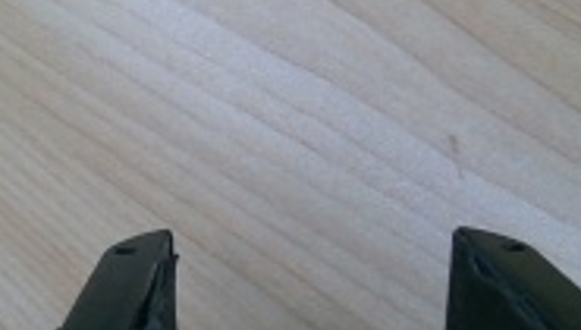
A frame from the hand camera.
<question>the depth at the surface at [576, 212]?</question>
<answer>13.7 cm</answer>
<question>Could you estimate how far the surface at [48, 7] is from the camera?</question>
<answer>15.5 cm</answer>
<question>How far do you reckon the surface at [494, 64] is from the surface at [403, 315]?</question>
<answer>5.8 cm</answer>
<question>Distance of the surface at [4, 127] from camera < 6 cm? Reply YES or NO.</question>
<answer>NO</answer>
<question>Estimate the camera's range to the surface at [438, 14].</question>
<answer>15.5 cm</answer>
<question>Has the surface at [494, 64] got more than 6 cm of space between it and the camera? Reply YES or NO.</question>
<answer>YES</answer>
